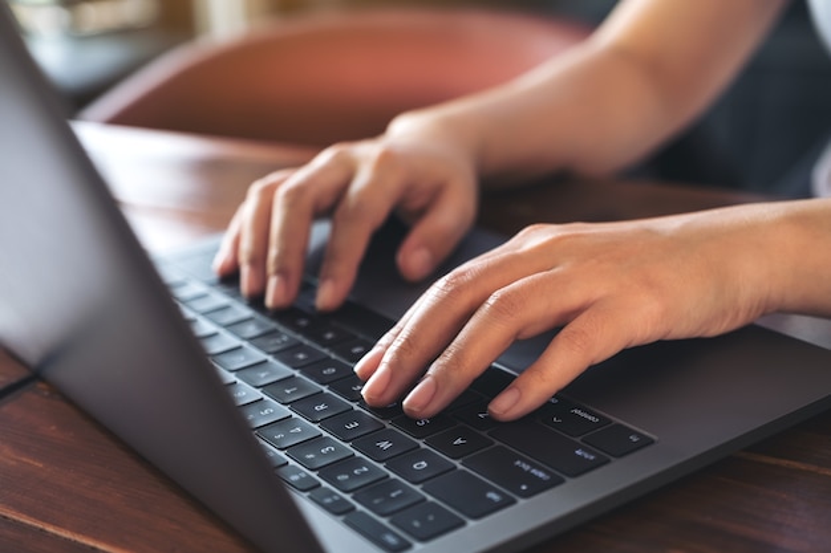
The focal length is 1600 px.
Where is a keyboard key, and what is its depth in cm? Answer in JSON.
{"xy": [548, 447], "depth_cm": 49.4}
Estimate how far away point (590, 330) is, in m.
0.53
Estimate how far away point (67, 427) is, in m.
0.55
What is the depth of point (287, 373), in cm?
56.0
